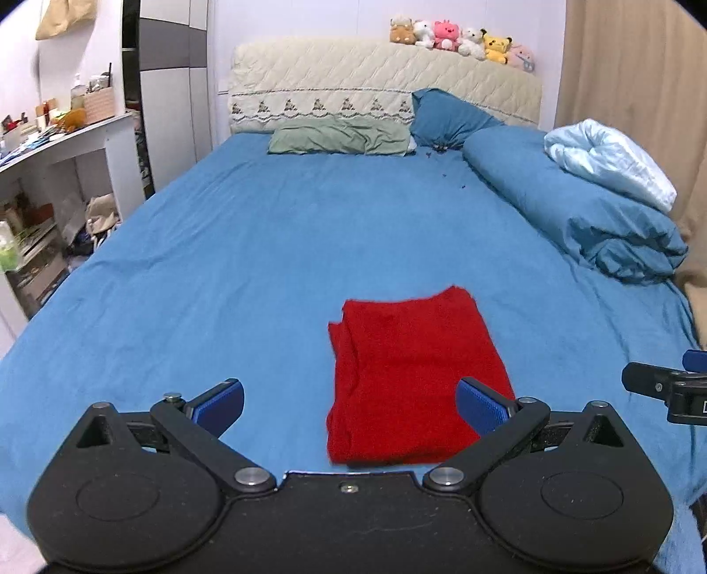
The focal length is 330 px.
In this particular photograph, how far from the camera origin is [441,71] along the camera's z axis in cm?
135.6

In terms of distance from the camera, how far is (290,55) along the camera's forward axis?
1325 millimetres

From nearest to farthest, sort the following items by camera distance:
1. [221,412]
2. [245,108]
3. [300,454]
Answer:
[221,412] → [300,454] → [245,108]

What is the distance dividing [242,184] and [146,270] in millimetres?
494

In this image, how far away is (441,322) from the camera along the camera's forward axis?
44.1 cm

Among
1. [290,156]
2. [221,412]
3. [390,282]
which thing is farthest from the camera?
[290,156]

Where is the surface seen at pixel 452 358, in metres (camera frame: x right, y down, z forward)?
(0.129, 0.066, 0.387)

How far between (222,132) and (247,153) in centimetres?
64.4

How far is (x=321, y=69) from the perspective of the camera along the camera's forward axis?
1.37m

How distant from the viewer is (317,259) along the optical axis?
609 millimetres

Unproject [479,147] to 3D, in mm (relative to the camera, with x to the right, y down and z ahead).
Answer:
(519, -632, 1109)

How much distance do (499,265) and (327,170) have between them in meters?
0.72

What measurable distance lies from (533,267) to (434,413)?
1.551ft

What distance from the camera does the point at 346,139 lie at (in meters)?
1.27

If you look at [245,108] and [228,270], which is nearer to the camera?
[228,270]

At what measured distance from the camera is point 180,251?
0.62 m

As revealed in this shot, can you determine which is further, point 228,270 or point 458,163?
point 458,163

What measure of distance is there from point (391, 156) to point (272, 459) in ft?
4.21

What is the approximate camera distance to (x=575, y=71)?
88.8 cm

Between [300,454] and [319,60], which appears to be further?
[319,60]

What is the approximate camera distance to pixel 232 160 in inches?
44.45

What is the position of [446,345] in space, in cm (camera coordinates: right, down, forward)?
(12.6, 5.1, 40.5)

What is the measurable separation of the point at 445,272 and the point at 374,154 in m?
0.90
